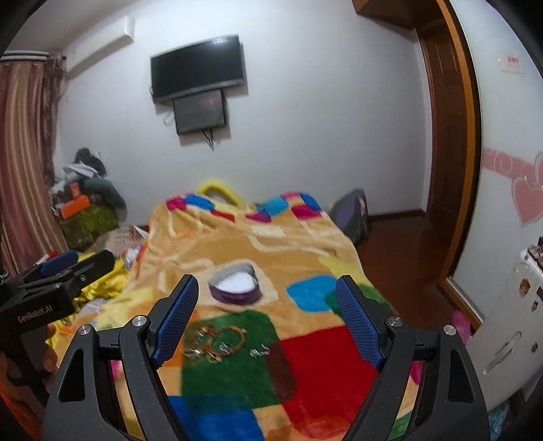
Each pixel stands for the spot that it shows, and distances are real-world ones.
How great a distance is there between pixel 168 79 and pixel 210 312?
1647 millimetres

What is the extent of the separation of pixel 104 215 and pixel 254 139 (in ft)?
4.784

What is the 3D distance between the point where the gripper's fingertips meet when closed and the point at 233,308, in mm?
244

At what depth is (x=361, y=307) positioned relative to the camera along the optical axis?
0.091m

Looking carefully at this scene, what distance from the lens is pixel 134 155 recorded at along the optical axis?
148.3 cm

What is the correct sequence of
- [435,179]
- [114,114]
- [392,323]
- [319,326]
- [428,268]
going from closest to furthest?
[392,323], [319,326], [428,268], [114,114], [435,179]

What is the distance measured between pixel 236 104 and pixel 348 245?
4.289ft

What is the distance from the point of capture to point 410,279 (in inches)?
42.77

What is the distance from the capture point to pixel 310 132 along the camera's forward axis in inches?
58.70

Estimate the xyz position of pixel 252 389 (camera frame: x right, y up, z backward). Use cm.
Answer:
(-1.5, -20.5, -20.2)

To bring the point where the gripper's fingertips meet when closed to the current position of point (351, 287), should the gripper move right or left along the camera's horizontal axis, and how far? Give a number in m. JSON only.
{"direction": "right", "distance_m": 0.047}

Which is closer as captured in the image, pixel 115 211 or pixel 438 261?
pixel 438 261

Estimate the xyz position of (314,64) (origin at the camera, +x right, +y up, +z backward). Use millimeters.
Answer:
(388, 1247, -1252)

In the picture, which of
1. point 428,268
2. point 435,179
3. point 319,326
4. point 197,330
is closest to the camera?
point 319,326

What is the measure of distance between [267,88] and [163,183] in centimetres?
113.5

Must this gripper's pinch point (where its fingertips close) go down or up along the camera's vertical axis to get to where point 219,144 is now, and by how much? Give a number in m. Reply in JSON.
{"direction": "up", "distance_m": 0.652}

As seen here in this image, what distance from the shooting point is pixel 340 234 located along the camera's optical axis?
2.357 feet

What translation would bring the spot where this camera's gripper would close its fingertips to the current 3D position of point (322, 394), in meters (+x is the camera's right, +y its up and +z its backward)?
(0.069, -0.168, -0.055)

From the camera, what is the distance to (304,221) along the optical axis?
32.89 inches

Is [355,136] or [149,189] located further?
[149,189]

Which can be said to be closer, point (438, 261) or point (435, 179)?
point (438, 261)

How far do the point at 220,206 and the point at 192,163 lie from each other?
0.804m

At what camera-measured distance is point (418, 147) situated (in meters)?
1.523

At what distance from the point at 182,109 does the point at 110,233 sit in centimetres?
101.9

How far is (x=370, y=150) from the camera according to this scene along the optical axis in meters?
1.550

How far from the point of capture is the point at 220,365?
0.781 feet

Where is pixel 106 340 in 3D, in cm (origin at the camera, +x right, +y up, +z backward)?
(-7.1, -5.2, -6.3)
